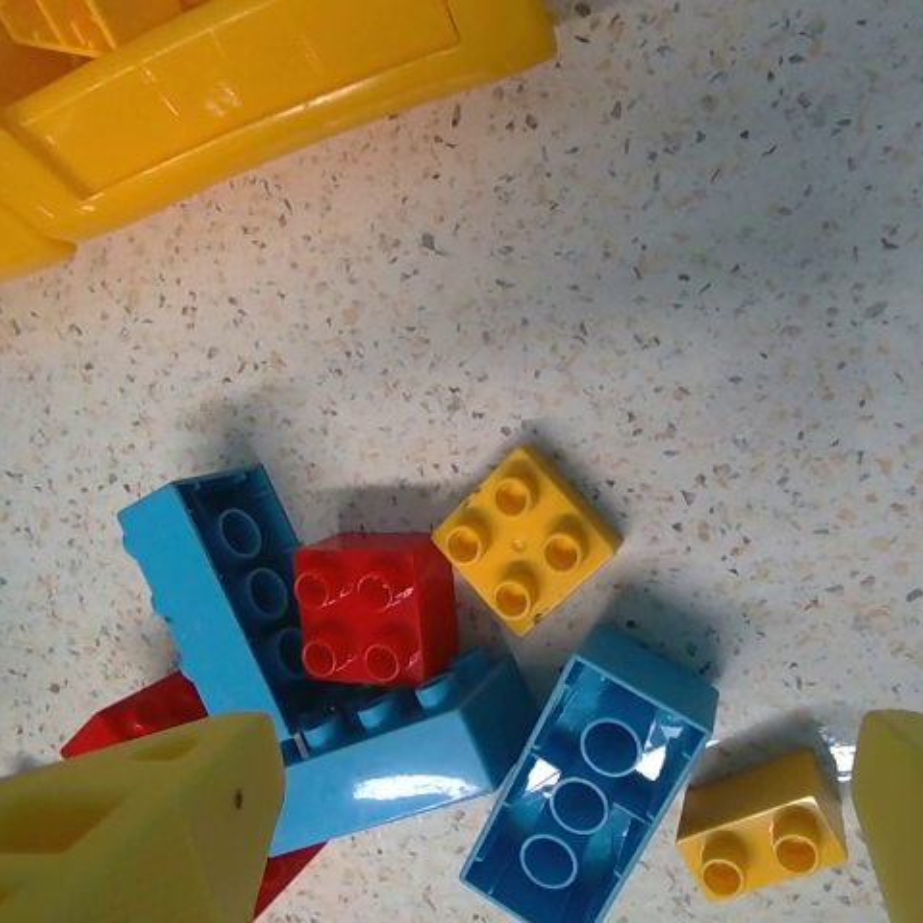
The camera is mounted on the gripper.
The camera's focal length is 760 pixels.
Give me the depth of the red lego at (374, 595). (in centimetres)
~17 centimetres.

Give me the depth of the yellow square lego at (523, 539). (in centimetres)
~17 centimetres.

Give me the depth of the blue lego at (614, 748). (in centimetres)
~16 centimetres.

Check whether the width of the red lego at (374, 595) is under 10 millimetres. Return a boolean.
False

